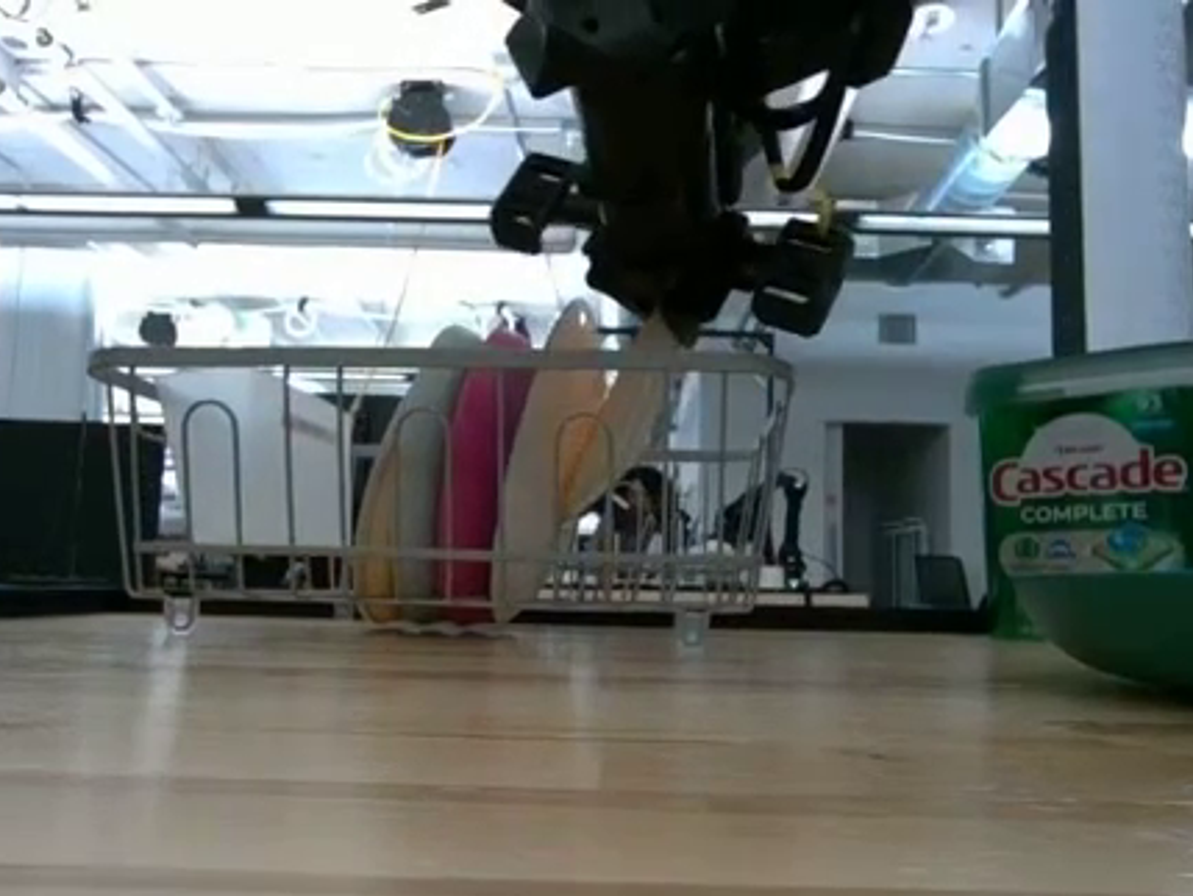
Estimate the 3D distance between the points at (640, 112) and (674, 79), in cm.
1.7
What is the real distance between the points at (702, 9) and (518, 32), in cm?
7.0
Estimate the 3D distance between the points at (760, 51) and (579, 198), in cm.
13.0
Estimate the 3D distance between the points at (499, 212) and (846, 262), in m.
0.18
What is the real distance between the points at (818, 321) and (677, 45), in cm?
13.3
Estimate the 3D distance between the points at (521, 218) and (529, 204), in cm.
0.8
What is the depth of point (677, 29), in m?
0.34
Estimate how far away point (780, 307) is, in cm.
41.6
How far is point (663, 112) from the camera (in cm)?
35.5
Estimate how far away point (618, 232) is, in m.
0.43
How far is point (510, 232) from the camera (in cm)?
46.6
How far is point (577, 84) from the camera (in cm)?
35.5
